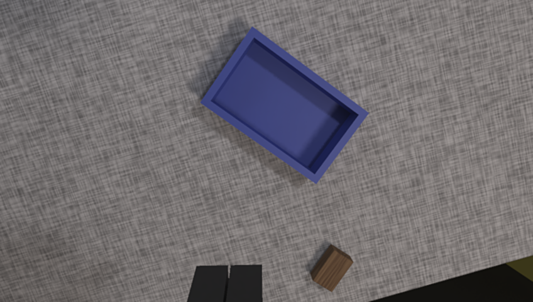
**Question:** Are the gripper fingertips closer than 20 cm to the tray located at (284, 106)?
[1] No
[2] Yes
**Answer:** 1

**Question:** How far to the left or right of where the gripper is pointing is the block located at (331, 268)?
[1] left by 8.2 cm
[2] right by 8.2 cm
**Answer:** 2

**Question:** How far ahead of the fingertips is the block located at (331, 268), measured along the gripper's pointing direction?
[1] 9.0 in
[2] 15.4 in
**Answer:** 1

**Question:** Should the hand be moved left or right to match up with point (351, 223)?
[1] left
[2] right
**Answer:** 2

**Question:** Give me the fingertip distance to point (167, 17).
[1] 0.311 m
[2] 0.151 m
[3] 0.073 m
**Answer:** 1

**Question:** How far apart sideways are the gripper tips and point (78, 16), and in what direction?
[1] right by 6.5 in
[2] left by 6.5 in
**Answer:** 2

